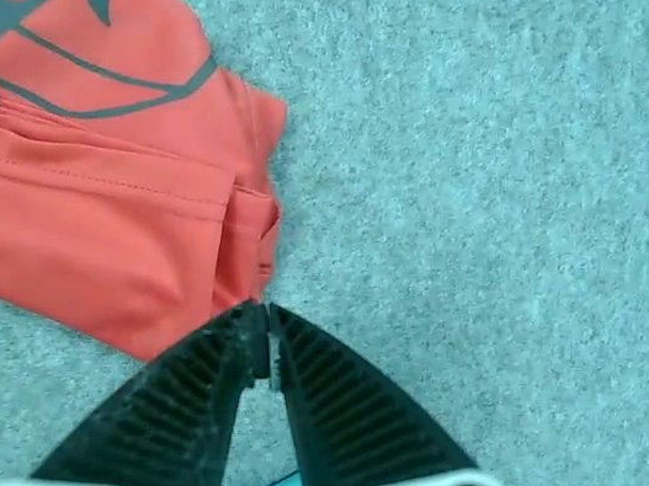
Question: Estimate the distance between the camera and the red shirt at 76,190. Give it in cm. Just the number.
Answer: 19.8

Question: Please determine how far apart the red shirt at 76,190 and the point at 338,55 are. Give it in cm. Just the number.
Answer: 11.9

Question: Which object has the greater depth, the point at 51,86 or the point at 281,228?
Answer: point at 281,228

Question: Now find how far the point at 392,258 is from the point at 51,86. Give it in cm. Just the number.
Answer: 16.2

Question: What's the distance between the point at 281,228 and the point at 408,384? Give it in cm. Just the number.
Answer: 10.9

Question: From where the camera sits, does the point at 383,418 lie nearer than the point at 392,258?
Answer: yes

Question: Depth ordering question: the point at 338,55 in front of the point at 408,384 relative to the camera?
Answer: yes

